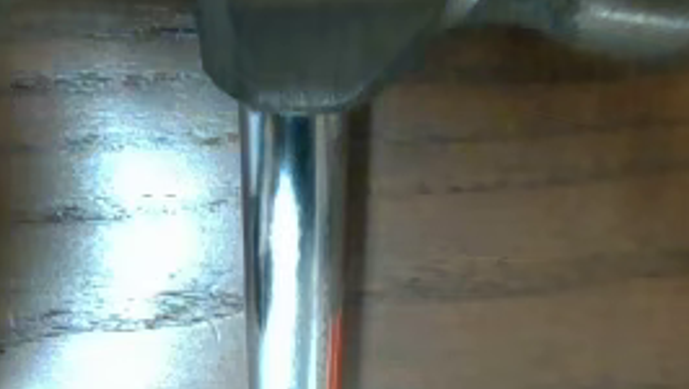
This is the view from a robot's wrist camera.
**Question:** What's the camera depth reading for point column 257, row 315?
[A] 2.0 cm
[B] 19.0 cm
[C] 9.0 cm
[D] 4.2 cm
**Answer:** [C] 9.0 cm

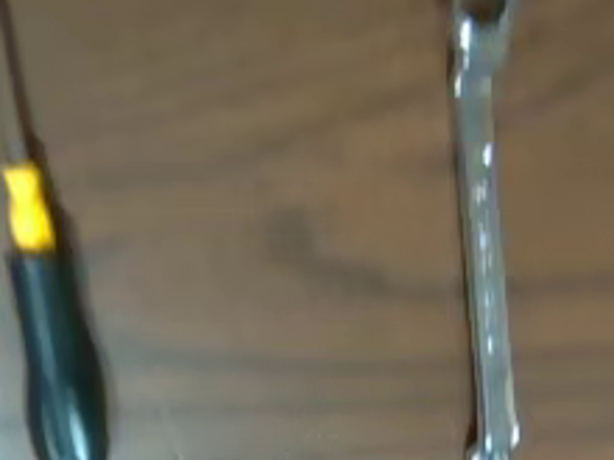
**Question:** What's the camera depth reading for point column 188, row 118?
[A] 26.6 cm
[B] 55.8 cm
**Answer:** [A] 26.6 cm

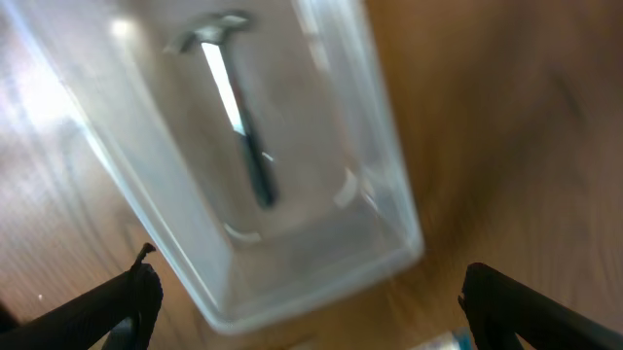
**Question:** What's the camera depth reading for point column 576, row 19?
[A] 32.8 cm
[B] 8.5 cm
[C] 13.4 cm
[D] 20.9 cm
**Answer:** [A] 32.8 cm

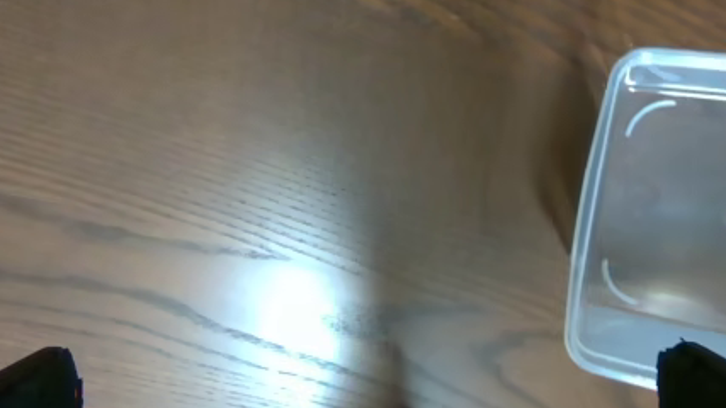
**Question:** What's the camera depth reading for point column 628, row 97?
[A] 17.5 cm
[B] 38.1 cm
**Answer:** [B] 38.1 cm

